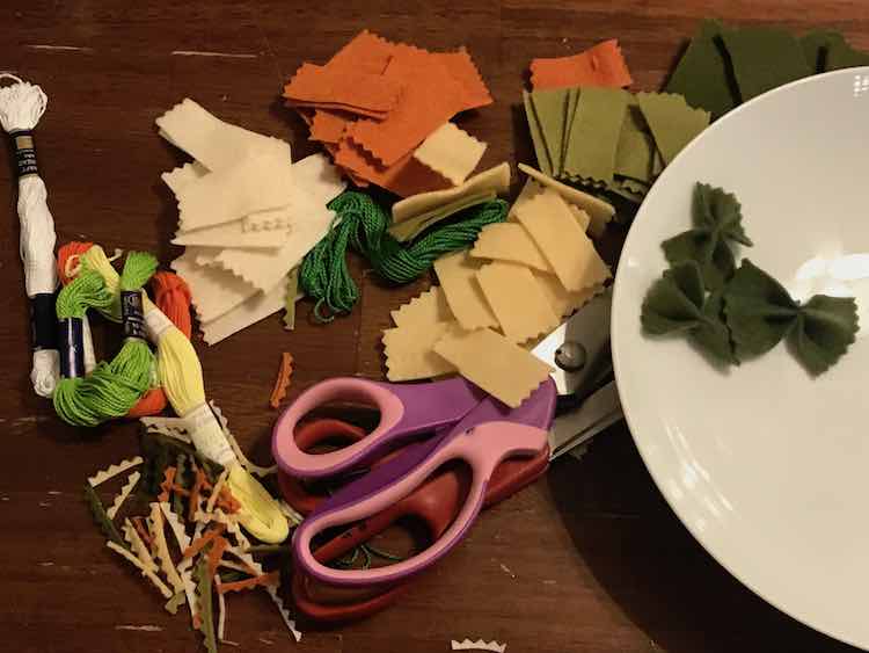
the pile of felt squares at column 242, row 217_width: 9.3cm
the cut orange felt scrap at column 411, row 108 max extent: 5.5cm
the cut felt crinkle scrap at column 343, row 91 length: 5.4cm
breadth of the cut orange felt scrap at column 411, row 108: 3.6cm
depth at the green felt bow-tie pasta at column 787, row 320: 58.7cm
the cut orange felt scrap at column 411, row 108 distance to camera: 63.9cm
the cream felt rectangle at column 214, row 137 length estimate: 6.7cm
